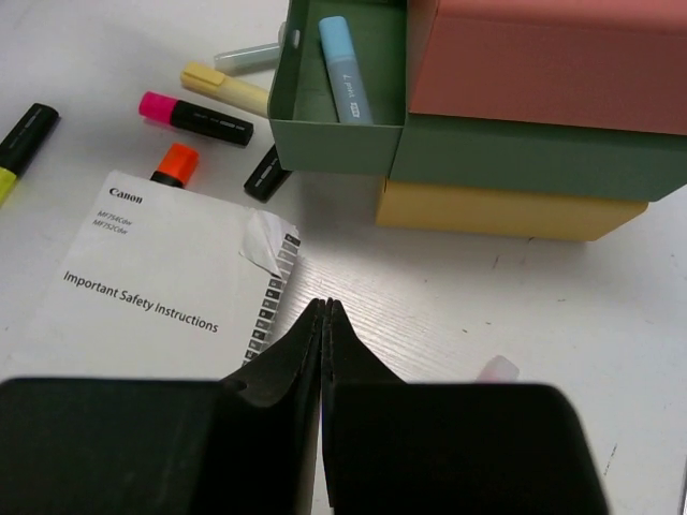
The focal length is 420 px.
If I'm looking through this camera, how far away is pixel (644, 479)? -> I'd estimate 12.3 in.
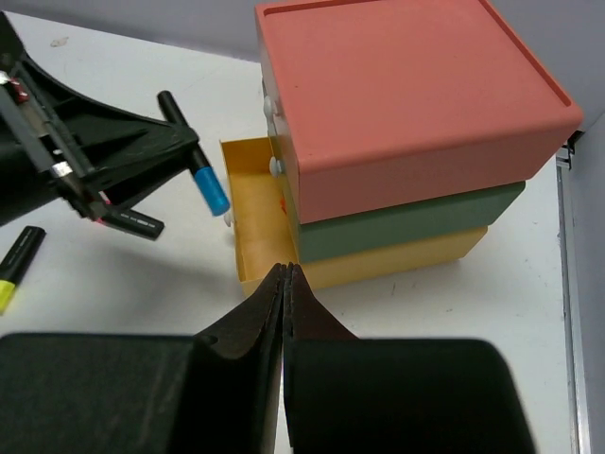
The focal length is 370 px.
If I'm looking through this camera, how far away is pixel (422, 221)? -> I'd estimate 12.9 in.
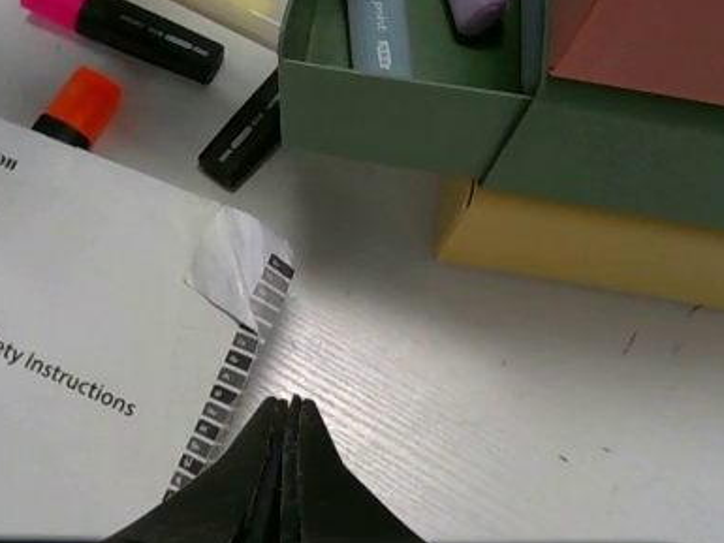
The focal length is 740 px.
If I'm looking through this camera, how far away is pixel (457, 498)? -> I'd estimate 12.9 in.
